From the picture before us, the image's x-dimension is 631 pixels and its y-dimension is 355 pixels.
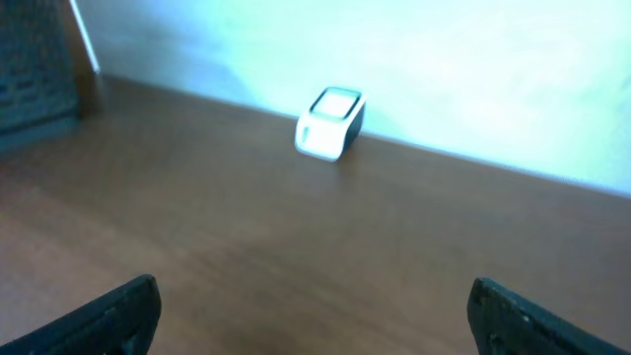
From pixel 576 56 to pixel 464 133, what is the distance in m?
0.18

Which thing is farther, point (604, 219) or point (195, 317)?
point (604, 219)

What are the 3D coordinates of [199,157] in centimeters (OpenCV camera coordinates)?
(-19.0, -3.2, 53.8)

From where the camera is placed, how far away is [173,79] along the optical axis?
0.83 meters

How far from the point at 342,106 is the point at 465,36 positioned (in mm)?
223

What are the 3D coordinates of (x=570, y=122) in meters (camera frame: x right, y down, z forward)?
(0.403, -0.084, 0.495)

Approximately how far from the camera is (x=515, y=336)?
7.4cm

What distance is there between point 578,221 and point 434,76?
305 mm

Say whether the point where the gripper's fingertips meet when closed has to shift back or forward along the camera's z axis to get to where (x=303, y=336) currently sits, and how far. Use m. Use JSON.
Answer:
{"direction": "forward", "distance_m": 0.184}

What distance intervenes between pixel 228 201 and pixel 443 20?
43.8 cm

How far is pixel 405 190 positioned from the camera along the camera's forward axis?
482 millimetres

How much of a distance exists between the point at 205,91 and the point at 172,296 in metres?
0.60

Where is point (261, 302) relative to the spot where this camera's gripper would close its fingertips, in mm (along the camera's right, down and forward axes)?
(-49, 86, 211)

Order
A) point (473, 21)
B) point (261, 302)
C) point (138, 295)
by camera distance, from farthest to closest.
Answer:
point (473, 21)
point (261, 302)
point (138, 295)

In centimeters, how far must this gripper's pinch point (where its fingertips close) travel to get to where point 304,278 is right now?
24.9

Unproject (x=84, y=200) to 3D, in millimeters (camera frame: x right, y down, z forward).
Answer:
(-305, 33, 423)

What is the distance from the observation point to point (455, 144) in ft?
1.93

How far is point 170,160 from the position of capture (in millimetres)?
526

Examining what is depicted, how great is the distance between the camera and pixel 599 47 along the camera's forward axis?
0.44 metres

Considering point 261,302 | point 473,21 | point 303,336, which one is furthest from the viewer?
point 473,21

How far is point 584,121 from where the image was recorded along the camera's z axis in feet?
1.60

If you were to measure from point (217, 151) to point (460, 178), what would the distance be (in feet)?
1.35

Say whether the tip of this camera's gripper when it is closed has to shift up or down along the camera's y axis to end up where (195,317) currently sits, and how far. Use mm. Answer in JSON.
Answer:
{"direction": "down", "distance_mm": 93}

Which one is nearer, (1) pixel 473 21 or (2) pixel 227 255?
(2) pixel 227 255

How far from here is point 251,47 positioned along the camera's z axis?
0.69 metres

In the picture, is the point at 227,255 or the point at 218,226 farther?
the point at 218,226

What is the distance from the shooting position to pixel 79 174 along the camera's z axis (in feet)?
1.56
